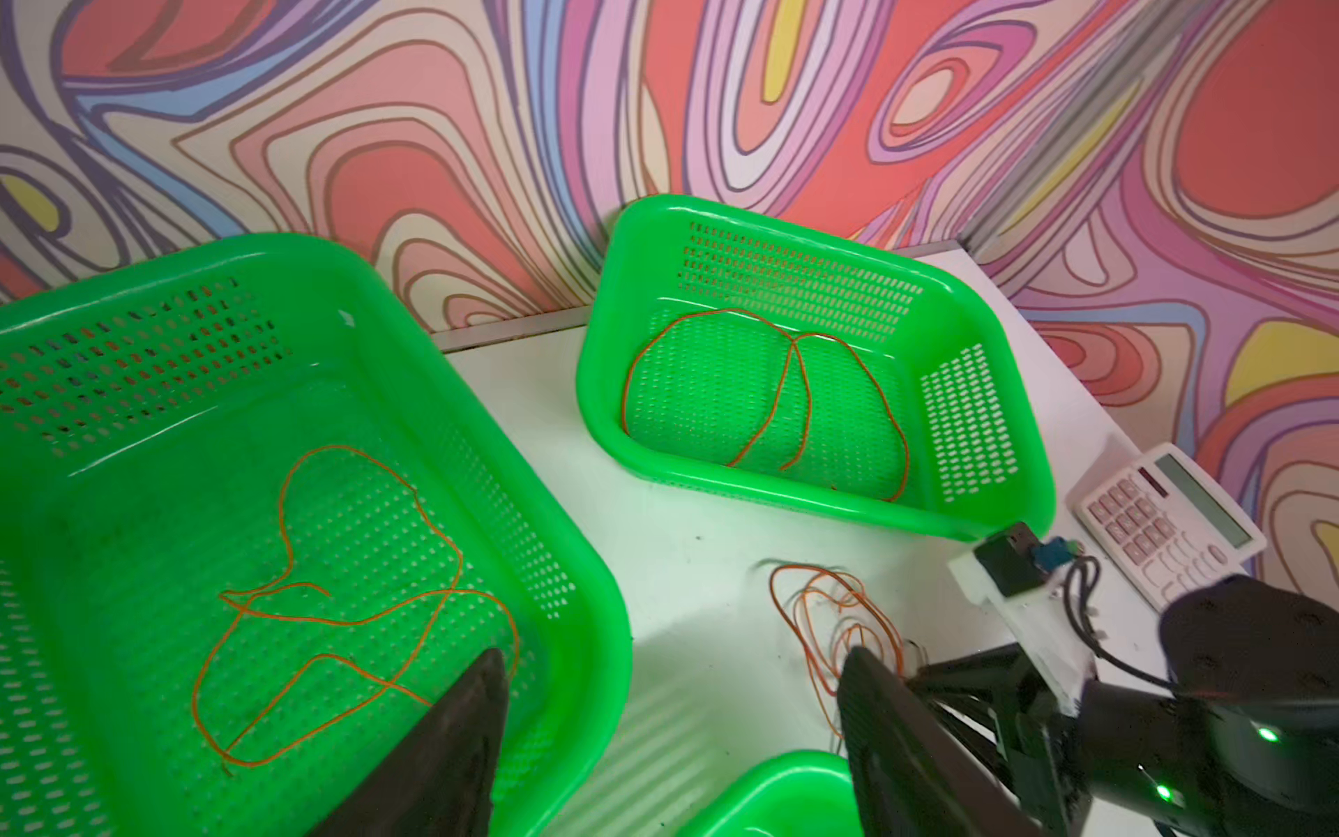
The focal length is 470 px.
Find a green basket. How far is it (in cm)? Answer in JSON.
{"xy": [694, 254], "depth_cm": 46.0}
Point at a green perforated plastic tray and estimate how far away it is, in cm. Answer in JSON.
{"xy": [792, 797], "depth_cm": 23.4}
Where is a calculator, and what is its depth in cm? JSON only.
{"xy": [1164, 518], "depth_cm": 47.7}
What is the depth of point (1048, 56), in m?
0.50
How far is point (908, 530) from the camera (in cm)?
32.2
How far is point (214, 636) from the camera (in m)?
0.28
